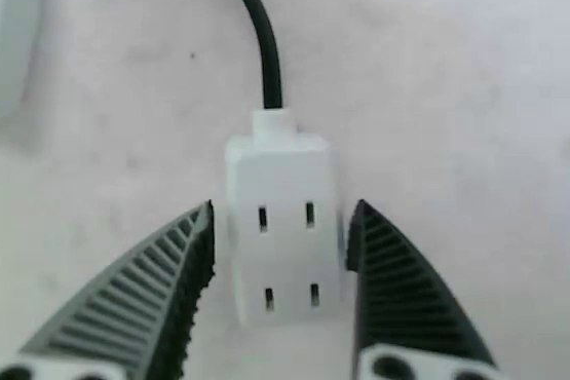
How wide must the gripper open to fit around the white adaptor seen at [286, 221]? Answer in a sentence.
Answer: The true width of the white adaptor seen at [286, 221] is 28 mm.
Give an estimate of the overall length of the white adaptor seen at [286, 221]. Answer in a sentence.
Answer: Along its longest axis, the white adaptor seen at [286, 221] measures 55 mm.
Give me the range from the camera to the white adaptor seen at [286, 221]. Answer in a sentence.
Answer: The white adaptor seen at [286, 221] is at a depth of 118 mm.
